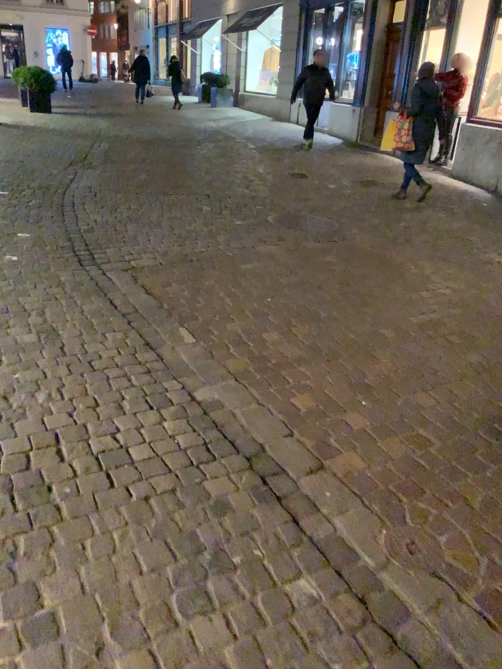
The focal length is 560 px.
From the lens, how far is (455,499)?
1955mm

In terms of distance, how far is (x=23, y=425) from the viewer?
7.01ft

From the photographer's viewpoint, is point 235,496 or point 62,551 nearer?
point 62,551

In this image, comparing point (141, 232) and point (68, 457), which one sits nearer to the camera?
point (68, 457)

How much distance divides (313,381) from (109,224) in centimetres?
288

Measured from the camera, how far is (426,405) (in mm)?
2504

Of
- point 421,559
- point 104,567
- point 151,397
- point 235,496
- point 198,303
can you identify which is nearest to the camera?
point 104,567

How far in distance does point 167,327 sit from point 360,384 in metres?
1.11

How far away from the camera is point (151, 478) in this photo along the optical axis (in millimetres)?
1936

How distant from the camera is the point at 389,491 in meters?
1.98

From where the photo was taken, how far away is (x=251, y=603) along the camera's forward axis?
1517 mm

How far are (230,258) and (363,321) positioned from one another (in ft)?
4.28

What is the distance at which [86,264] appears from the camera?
3.90 metres

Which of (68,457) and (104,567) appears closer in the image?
(104,567)

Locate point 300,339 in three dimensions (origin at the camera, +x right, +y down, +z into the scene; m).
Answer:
(0.28, 0.07, 3.02)

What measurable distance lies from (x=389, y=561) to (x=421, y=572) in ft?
0.31

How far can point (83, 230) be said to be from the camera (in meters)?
4.61

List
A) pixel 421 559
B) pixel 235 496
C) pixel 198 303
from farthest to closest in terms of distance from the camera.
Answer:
1. pixel 198 303
2. pixel 235 496
3. pixel 421 559

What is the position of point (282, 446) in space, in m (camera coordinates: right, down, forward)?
(0.13, 0.47, 2.18)

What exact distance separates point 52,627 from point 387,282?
10.5 ft

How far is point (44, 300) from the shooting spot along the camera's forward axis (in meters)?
3.26

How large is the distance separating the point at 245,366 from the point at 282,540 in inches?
43.6

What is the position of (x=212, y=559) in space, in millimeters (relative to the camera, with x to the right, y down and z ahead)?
(-113, 686, 1641)
